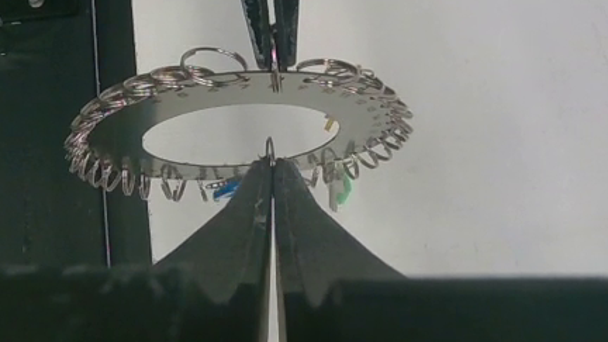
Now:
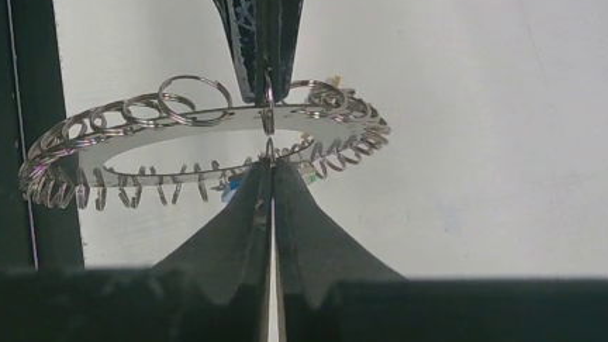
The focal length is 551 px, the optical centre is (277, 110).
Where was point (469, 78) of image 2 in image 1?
[539, 107]
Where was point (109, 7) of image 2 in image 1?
[183, 37]
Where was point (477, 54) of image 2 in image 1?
[548, 83]
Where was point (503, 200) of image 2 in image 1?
[577, 234]
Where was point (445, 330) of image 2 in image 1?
on the gripper
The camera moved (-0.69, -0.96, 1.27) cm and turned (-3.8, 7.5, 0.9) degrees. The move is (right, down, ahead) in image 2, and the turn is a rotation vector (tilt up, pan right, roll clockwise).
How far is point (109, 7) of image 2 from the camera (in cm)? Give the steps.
Match in image 1: (183, 37)
Lens distortion: small
Without the rotation = (183, 37) rotated by (3.8, -7.5, -0.9) degrees = (104, -1)
Disparity in y = -1 - 7 = -8 px, too small to triangulate
Depth ~ 47.1 cm
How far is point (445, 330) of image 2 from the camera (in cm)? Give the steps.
Match in image 1: it moves with the camera, so can't triangulate
Depth ~ 3.1 cm
